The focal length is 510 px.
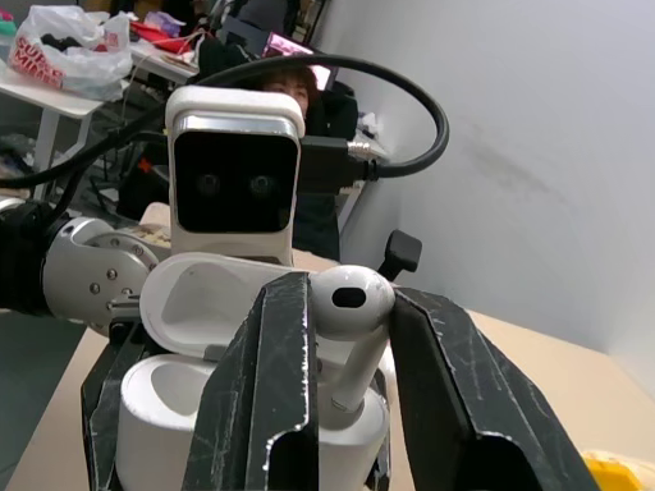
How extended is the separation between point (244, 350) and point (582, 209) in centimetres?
99.8

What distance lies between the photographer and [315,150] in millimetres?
177

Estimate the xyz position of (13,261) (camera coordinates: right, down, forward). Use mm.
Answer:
(-159, 8, 250)

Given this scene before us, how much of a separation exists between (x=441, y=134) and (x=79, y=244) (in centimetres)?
17.9

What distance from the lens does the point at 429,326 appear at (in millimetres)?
77

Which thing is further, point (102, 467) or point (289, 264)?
point (289, 264)

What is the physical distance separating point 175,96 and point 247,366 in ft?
0.40

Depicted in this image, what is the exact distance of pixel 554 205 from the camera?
3.327 ft

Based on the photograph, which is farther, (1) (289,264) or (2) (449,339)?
(1) (289,264)

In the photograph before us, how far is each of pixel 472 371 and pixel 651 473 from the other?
1.759 ft

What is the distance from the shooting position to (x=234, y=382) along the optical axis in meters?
0.07

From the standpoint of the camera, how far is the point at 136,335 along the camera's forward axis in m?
0.15

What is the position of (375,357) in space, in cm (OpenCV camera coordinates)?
(1.0, 2.3, 10.5)

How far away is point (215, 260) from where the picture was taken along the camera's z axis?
5.98 inches

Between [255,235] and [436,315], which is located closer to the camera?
[436,315]

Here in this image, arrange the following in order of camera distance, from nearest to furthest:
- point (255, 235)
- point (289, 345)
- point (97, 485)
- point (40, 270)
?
1. point (289, 345)
2. point (97, 485)
3. point (255, 235)
4. point (40, 270)

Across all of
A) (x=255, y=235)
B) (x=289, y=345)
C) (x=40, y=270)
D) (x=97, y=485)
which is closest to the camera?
(x=289, y=345)

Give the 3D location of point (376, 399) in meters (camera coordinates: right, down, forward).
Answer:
(0.013, 0.040, 0.130)

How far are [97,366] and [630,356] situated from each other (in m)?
0.83

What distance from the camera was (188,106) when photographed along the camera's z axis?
16.1 centimetres

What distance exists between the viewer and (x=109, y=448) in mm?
116

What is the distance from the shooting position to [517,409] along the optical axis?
2.45 inches

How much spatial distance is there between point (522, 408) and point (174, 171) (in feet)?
0.43
